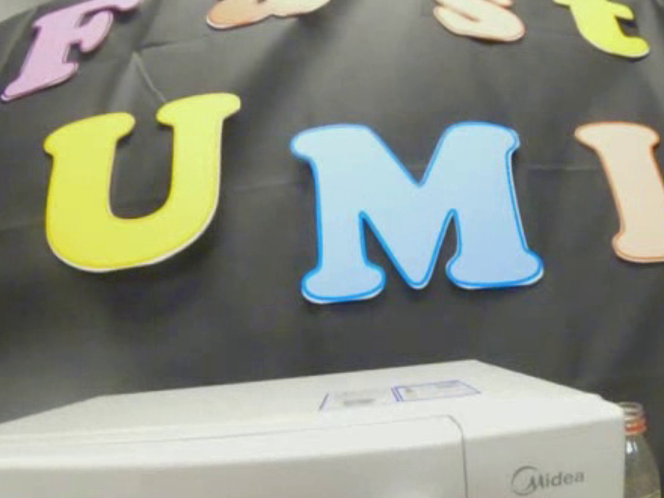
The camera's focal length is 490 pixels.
What is the direct line distance between pixel (527, 159) and pixel (519, 495)? (in mm) Roughly is fine. -> Best guess: 714 millimetres.
Say the depth of pixel (519, 495). (in mm) Roughly is fine. -> Around 175 millimetres.
Pixel (338, 343) — depth? (in mm) Roughly is fine. -> The camera is 674 millimetres from pixel (338, 343).
What depth would a depth sensor at the camera report for pixel (210, 121)? (in mm) Roughly is fine. -> Its depth is about 784 millimetres.
What's the range from the camera to pixel (174, 159)? (in mm) Roughly is fine. -> 758 millimetres, roughly.
Estimate depth: pixel (465, 233). (in mm) Roughly is fine. -> Roughly 723 millimetres from the viewpoint.
